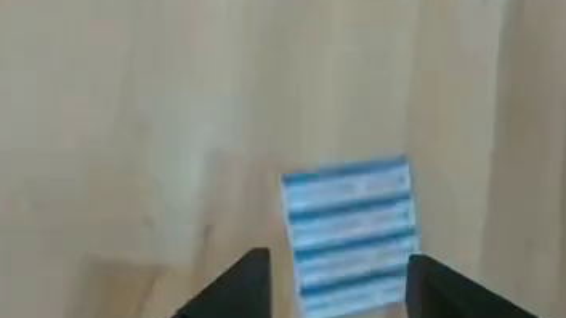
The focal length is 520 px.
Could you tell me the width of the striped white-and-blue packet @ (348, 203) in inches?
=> approx. 2.3in
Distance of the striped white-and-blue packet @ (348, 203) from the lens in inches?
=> approx. 8.9in
